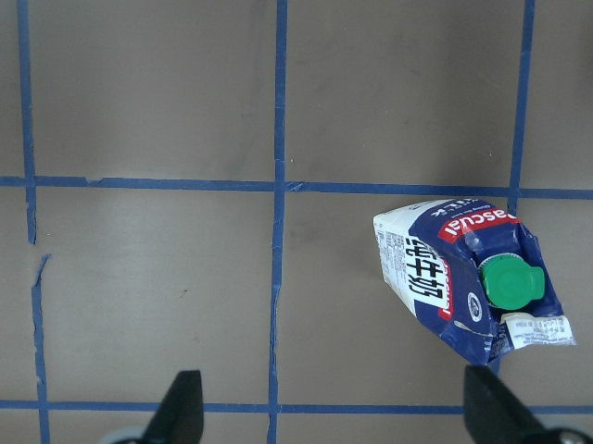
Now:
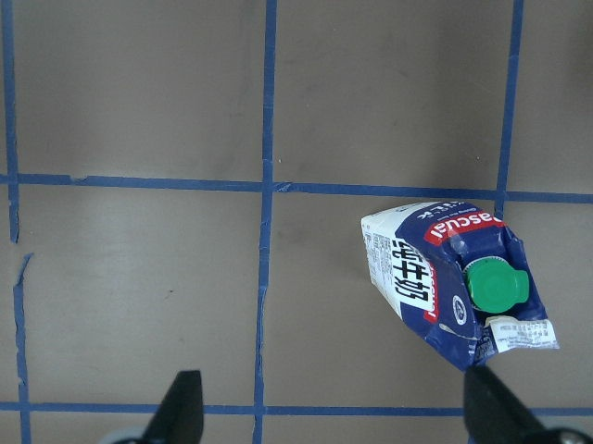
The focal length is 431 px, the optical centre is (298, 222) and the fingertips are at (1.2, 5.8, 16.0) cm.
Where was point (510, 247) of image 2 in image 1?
[525, 244]
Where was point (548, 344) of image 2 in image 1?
[564, 340]
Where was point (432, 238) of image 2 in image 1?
[446, 235]
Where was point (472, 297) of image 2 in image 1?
[487, 294]
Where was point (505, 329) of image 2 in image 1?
[521, 326]
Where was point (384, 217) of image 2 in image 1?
[396, 215]
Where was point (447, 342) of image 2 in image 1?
[462, 339]
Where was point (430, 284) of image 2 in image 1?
[444, 281]
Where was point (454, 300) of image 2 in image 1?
[469, 297]
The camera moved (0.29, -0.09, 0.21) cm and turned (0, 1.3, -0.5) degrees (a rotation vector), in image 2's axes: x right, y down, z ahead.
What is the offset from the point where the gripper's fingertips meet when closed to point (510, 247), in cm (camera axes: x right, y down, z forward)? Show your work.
Same point in image 1: (525, 244)
Lens distortion: small
Without the rotation = (525, 244) rotated by (0, -1.3, 0.5) degrees = (512, 246)
Disparity in x = 512 − 510 = 2 px, too small to triangulate
Depth by eye ≈ 26.1 cm
Right of the camera = (x − centre x) × depth / focal length = (510 − 298) × 26.1 / 431 = 12.8 cm
Down from the camera = (y − centre y) × depth / focal length = (247 − 222) × 26.1 / 431 = 1.5 cm
Offset = (right, down, depth) − fingertips = (12.8, 1.5, 26.1) − (1.2, 5.8, 16.0) = (11.6, -4.3, 10.1) cm
Between the fingers? no
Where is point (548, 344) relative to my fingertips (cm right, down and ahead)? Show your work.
Same point in image 1: (564, 340)
Lens distortion: small
Without the rotation = (564, 340) rotated by (0, -1.3, 0.5) degrees = (550, 341)
Disparity in y = 341 − 344 = -3 px, too small to triangulate
Depth by eye ≈ 24.4 cm
Right of the camera = (x − centre x) × depth / focal length = (548 − 298) × 24.4 / 431 = 14.2 cm
Down from the camera = (y − centre y) × depth / focal length = (344 − 222) × 24.4 / 431 = 6.9 cm
Offset = (right, down, depth) − fingertips = (14.2, 6.9, 24.4) − (1.2, 5.8, 16.0) = (13.0, 1.1, 8.4) cm
Between the fingers? no
